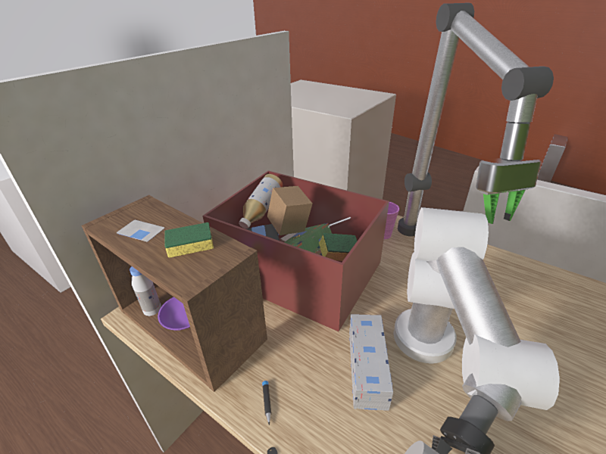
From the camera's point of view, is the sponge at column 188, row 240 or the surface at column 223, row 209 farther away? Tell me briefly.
The surface at column 223, row 209 is the more distant one.
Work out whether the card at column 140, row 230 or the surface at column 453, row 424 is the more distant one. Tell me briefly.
Looks like the card at column 140, row 230.
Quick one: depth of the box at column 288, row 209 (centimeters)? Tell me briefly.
88.9 cm or so.
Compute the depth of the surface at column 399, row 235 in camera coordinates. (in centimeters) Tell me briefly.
Roughly 119.4 cm.
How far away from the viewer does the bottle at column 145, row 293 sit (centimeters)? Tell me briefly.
Somewhere near 86.0 cm.
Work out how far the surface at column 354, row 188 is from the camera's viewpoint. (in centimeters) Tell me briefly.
Around 217.8 cm.
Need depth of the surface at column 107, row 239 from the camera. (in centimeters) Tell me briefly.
That's 73.6 cm.
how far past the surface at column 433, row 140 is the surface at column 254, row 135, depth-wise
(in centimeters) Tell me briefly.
by 24.0 cm
